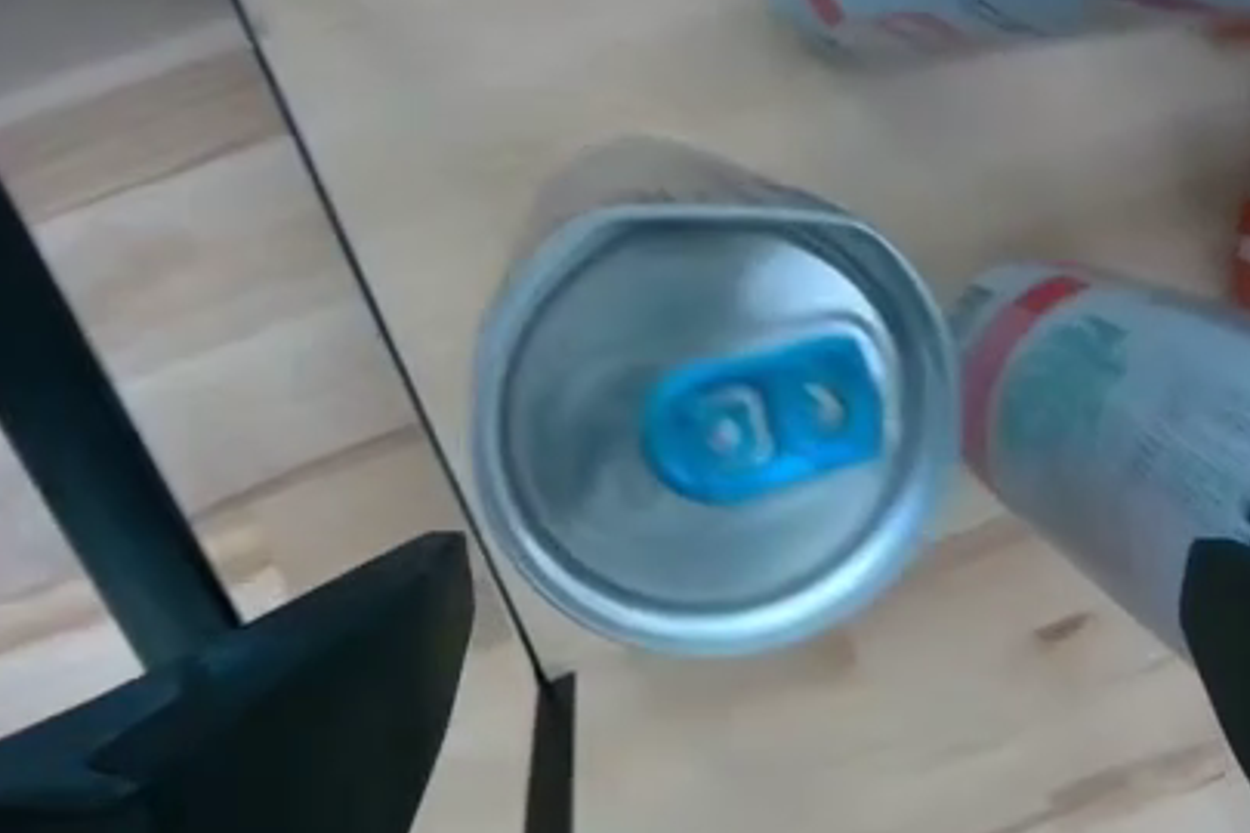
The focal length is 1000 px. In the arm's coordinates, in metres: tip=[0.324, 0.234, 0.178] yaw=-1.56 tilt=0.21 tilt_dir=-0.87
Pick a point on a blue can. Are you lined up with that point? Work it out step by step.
Blue can: at (708, 427)
Where the gripper would land: (832, 581)
Gap right in the image ≈ -0.014 m
Gap up in the image ≈ 0.018 m
Image right, in the arm's axes = (cos(yaw), sin(yaw)) = (cos(-1.56), sin(-1.56)) = (0.011, -1.000)
Image up, in the arm's axes = (-sin(yaw), cos(yaw)) = (1.000, 0.011)
Move = gap right × image right + gap up × image up = -0.014 × (0.011, -1.000) + 0.018 × (1.000, 0.011) = (0.018, 0.014) m
New position = tip + move = (0.324, 0.234) + (0.018, 0.014) = (0.342, 0.248) m
Distance to move = √(0.018² + 0.014²) = 0.023 m
Lined up (within 0.02 m)? 0.023 ≥ 0.02, so no
